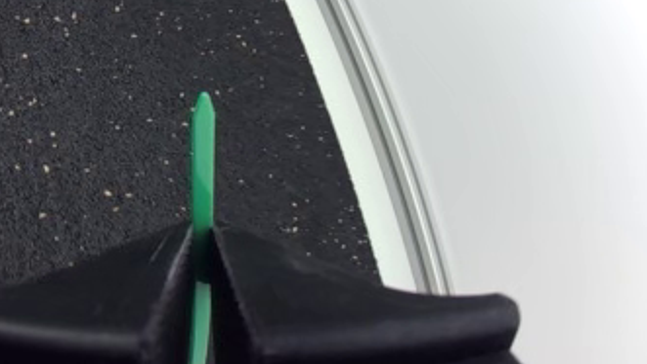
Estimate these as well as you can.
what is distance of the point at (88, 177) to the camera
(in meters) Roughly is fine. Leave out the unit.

0.35

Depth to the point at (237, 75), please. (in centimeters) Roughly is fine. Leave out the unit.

49

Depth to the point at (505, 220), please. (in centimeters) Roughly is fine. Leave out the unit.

57

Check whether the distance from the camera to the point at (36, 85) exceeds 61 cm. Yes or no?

no

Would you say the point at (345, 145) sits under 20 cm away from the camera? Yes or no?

no

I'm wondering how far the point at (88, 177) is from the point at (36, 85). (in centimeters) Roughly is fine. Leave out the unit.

10

